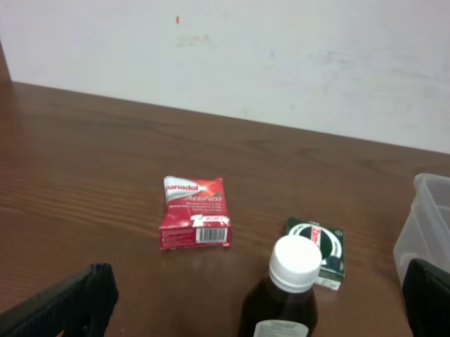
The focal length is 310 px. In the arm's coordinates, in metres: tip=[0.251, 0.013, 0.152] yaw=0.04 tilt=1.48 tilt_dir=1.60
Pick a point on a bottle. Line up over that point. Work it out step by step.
Bottle: pixel (280, 304)
Spot straight below the gripper: below the image
Gap right in the image ≈ 0.031 m
Gap up in the image ≈ 0.051 m
Image right, in the arm's axes = (cos(yaw), sin(yaw)) = (cos(0.04), sin(0.04)) = (0.999, 0.040)
Image up, in the arm's axes = (-sin(yaw), cos(yaw)) = (-0.040, 0.999)
Move = gap right * image right + gap up * image up = 0.031 * (0.999, 0.040) + 0.051 * (-0.040, 0.999) = (0.029, 0.052) m
New position = tip + move = (0.251, 0.013) + (0.029, 0.052) = (0.280, 0.065) m
Distance to move = sqrt(0.029^2 + 0.052^2) = 0.060 m
Lined up to begin with (within 0.02 m)? 0.060 >= 0.02, so no
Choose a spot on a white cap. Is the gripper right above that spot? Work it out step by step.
White cap: pixel (294, 263)
Spot straight below the gripper: below the image
Gap right in the image ≈ 0.033 m
Gap up in the image ≈ 0.057 m
Image right, in the arm's axes = (cos(yaw), sin(yaw)) = (cos(0.04), sin(0.04)) = (0.999, 0.040)
Image up, in the arm's axes = (-sin(yaw), cos(yaw)) = (-0.040, 0.999)
Move = gap right * image right + gap up * image up = 0.033 * (0.999, 0.040) + 0.057 * (-0.040, 0.999) = (0.031, 0.058) m
New position = tip + move = (0.251, 0.013) + (0.031, 0.058) = (0.282, 0.071) m
Distance to move = sqrt(0.031^2 + 0.058^2) = 0.066 m
Lined up (within 0.02 m)? 0.066 >= 0.02, so no
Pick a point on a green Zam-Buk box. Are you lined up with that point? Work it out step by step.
Green Zam-Buk box: pixel (328, 238)
Spot straight below the gripper: below the image
Gap right in the image ≈ 0.101 m
Gap up in the image ≈ 0.169 m
Image right, in the arm's axes = (cos(yaw), sin(yaw)) = (cos(0.04), sin(0.04)) = (0.999, 0.040)
Image up, in the arm's axes = (-sin(yaw), cos(yaw)) = (-0.040, 0.999)
Move = gap right * image right + gap up * image up = 0.101 * (0.999, 0.040) + 0.169 * (-0.040, 0.999) = (0.094, 0.173) m
New position = tip + move = (0.251, 0.013) + (0.094, 0.173) = (0.345, 0.186) m
Distance to move = sqrt(0.094^2 + 0.173^2) = 0.197 m
Lined up (within 0.02 m)? 0.197 >= 0.02, so no
